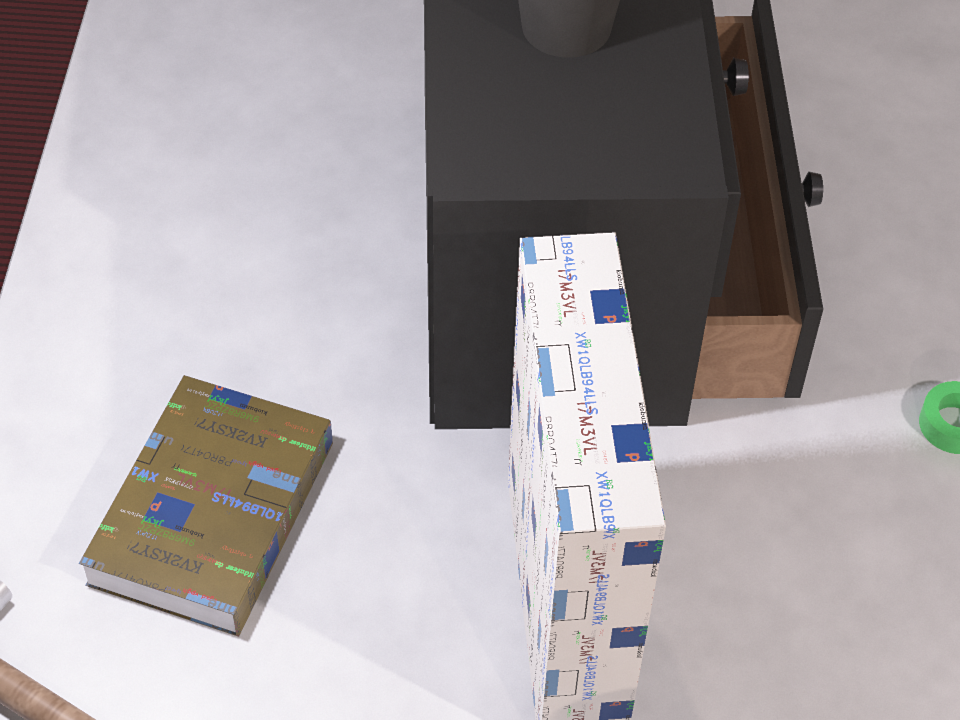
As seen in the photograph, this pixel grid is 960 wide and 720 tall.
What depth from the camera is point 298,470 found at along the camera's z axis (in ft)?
4.459

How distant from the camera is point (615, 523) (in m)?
1.048

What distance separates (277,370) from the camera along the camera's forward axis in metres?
1.450

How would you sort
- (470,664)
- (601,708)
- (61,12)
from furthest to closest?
(61,12) > (470,664) > (601,708)

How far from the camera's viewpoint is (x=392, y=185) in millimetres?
1565

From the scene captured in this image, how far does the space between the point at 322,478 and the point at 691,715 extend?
320 millimetres

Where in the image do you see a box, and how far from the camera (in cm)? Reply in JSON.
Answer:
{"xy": [581, 480], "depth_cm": 106.5}

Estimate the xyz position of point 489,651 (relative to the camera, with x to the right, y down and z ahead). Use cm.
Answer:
(0.7, 20.1, 131.0)

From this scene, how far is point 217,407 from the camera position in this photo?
139.1 centimetres

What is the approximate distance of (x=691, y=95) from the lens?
127.3 cm

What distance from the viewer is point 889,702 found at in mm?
1291

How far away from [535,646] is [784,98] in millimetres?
489

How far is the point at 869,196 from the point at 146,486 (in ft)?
2.101

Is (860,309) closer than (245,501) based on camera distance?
No

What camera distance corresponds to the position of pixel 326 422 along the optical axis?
1.384 m

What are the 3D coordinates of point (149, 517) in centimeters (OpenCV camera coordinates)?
(-23.3, 11.1, 133.4)

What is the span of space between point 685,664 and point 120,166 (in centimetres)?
63.4

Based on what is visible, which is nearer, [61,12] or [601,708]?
[601,708]
